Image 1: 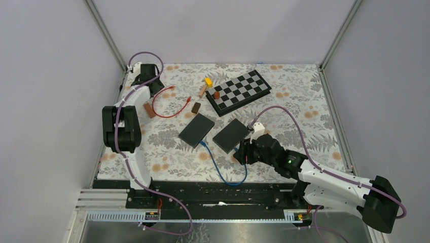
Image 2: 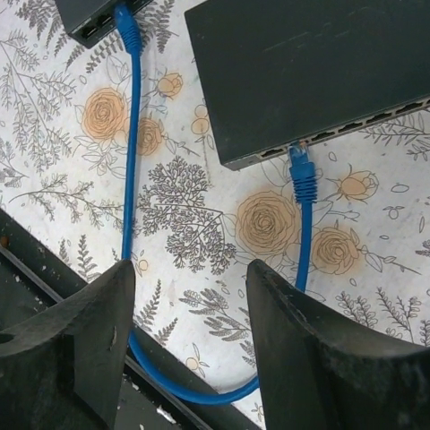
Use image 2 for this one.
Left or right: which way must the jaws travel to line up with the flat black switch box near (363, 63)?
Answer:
Right, judging by the image.
